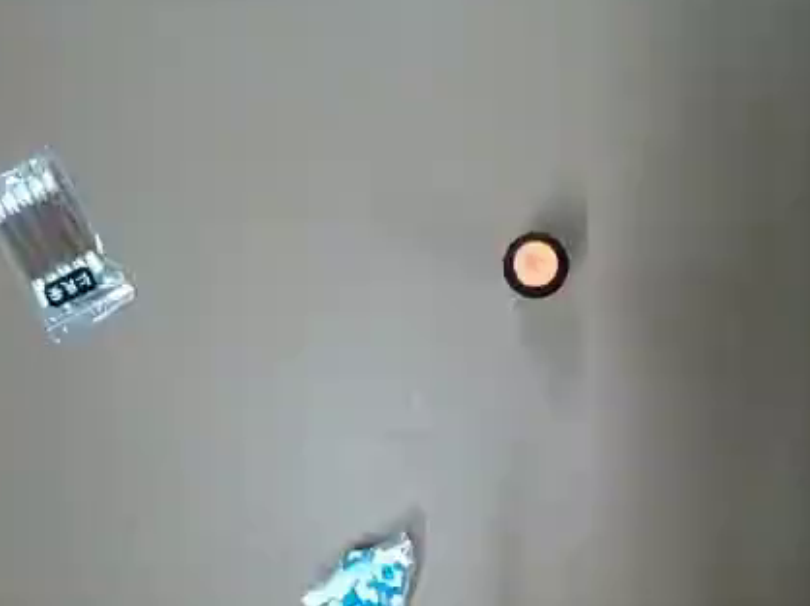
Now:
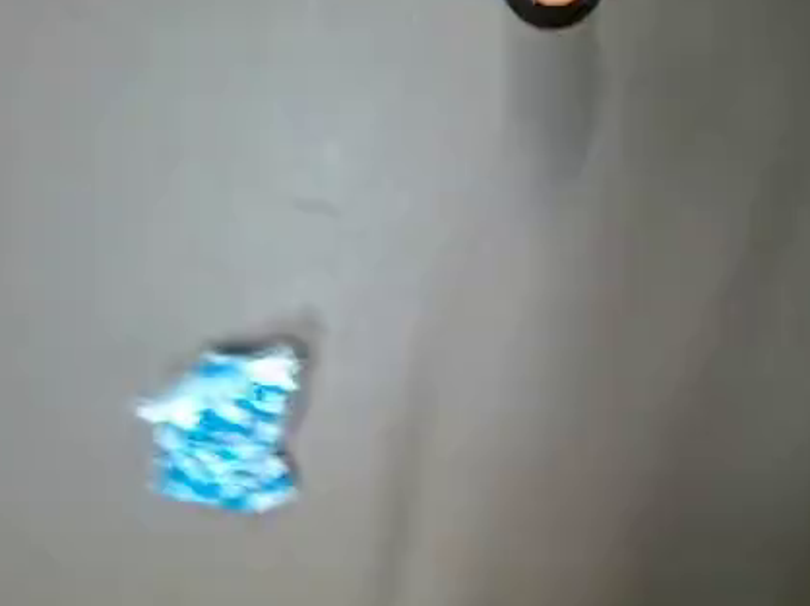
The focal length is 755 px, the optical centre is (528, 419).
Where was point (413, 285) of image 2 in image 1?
[483, 475]
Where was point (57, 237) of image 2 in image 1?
[243, 489]
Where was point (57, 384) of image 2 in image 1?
[243, 596]
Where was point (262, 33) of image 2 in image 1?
[366, 337]
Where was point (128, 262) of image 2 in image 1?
[290, 497]
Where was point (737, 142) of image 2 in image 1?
[677, 337]
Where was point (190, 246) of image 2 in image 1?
[330, 478]
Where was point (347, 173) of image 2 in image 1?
[428, 409]
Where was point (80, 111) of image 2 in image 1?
[257, 405]
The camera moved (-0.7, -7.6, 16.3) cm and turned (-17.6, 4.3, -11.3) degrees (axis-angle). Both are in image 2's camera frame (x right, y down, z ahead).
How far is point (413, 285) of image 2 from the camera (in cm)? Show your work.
In image 1: (483, 475)
Lens distortion: small
With the camera's turn undone = (483, 475) rotated by (17.6, -4.3, 11.3) degrees = (437, 224)
Parallax in y = 224 - 285 = -61 px
Pixels from centre = 224 - 419 = -195 px
Depth = (focal length * move down - pixels from centre * move ahead) / parallax = (755 * (-7.6) - (-195) * 16.3) / (-61) = (-5738 - (-3178.5)) / (-61) = -2559.5 / (-61) = 42.0 cm
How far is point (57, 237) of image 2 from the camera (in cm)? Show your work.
In image 1: (243, 489)
Lens distortion: small
With the camera's turn undone = (243, 489) rotated by (17.6, -4.3, 11.3) degrees = (181, 186)
Parallax in x = 181 - 57 = 124 px
Pixels from centre = 181 - 528 = -347 px
Depth = (focal length * move right - pixels from centre * move ahead) / parallax = (755 * (-0.7) - (-347) * 16.3) / 124 = (-528.5 - (-5656.1)) / 124 = 5127.6 / 124 = 41.4 cm
